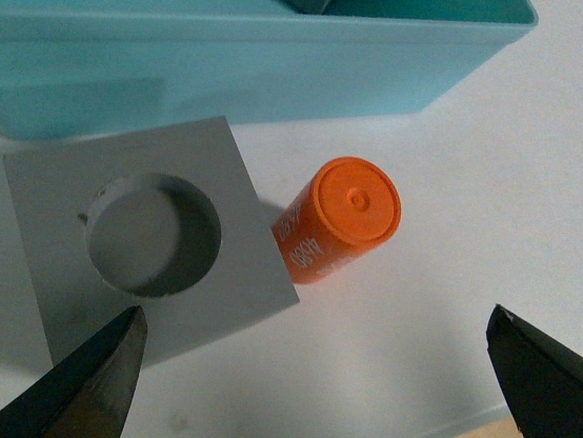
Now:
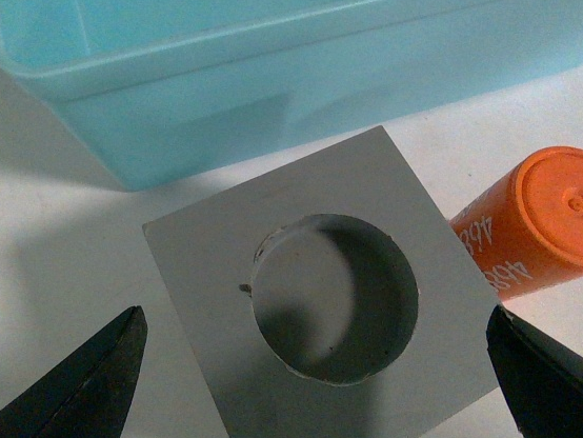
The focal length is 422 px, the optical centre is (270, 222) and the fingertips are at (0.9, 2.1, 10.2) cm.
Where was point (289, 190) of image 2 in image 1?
[136, 150]
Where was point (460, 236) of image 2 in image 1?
[284, 218]
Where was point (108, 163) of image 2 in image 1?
out of view
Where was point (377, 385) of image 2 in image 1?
[173, 303]
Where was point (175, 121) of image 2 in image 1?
[54, 81]
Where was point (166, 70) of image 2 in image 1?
[44, 34]
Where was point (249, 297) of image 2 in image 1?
[84, 224]
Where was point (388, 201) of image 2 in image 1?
[215, 173]
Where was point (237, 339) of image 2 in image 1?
[66, 254]
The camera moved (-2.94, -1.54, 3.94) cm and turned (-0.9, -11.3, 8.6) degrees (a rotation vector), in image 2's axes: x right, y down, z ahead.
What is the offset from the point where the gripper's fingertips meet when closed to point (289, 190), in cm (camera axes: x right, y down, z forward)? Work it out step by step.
In image 1: (136, 150)
Lens distortion: small
With the camera's turn undone = (136, 150) rotated by (0.9, 11.3, -8.6) degrees = (214, 160)
Disparity in x = 214 - 289 = -75 px
Pixels from centre = 214 - 270 = -56 px
Depth = (focal length * move right - pixels from centre * move ahead) / disparity = (422 * (-2.94) - (-56) * 3.94) / (-75) = (-1240.68 - (-220.64)) / (-75) = -1020.04 / (-75) = 13.6 cm
Right of the camera = (x - centre x) * depth / focal length = (289 - 270) * 13.6 / 422 = 0.6 cm
Down from the camera = (y - centre y) * depth / focal length = (190 - 222) * 13.6 / 422 = -1.0 cm
From the fingertips = (right, down, depth) - fingertips = (0.6, -1.0, 13.6) - (0.9, 2.1, 10.2) = (-0.3, -3.1, 3.4) cm
Is that point where the fingertips would close? no
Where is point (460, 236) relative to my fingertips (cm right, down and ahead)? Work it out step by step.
In image 1: (284, 218)
Lens distortion: small
With the camera's turn undone = (284, 218) rotated by (0.9, 11.3, -8.6) degrees = (367, 203)
Disparity in x = 367 - 460 = -93 px
Pixels from centre = 367 - 270 = 97 px
Depth = (focal length * move right - pixels from centre * move ahead) / disparity = (422 * (-2.94) - 97 * 3.94) / (-93) = (-1240.68 - 382.18) / (-93) = -1622.86 / (-93) = 17.5 cm
Right of the camera = (x - centre x) * depth / focal length = (460 - 270) * 17.5 / 422 = 7.9 cm
Down from the camera = (y - centre y) * depth / focal length = (236 - 222) * 17.5 / 422 = 0.6 cm
From the fingertips = (right, down, depth) - fingertips = (7.9, 0.6, 17.5) - (0.9, 2.1, 10.2) = (7.0, -1.5, 7.3) cm
Is that point where the fingertips would close? no
